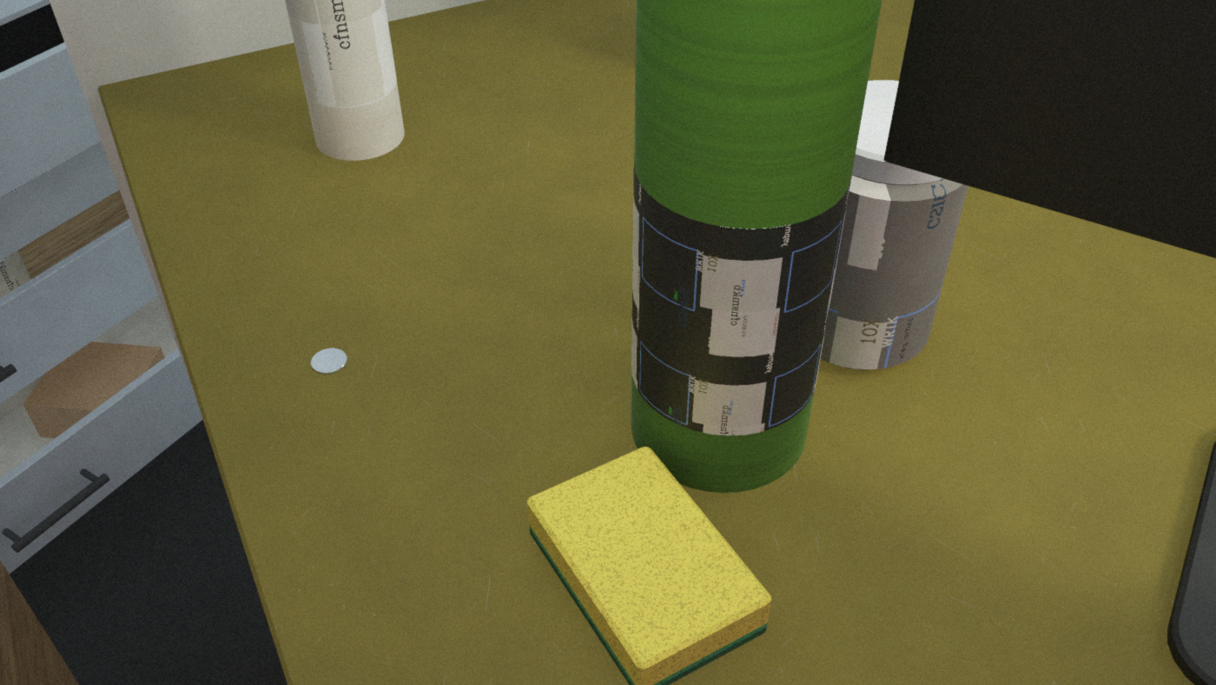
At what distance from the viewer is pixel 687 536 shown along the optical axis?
46.9 centimetres

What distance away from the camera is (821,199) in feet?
1.363

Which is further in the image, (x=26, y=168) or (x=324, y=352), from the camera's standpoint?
(x=26, y=168)

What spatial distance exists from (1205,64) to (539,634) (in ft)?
1.087

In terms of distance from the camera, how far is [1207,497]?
0.503 m

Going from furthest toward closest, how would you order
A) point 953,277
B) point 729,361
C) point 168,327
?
point 168,327
point 953,277
point 729,361

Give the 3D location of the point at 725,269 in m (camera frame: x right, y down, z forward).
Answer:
(0.046, -0.029, 0.428)

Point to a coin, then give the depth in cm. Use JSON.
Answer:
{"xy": [328, 361], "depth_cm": 58.4}

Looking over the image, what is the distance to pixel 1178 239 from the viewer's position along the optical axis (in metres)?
0.417

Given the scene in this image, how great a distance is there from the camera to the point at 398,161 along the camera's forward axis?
72.9 cm

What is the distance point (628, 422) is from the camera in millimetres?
553

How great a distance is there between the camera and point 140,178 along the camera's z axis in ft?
2.347

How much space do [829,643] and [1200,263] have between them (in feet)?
1.179

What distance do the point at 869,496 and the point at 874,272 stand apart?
107 millimetres

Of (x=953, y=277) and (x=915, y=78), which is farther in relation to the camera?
(x=953, y=277)

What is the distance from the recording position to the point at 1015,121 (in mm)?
423

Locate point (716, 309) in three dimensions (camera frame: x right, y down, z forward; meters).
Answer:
(0.044, -0.014, 0.443)

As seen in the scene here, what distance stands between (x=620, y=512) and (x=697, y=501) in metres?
0.052
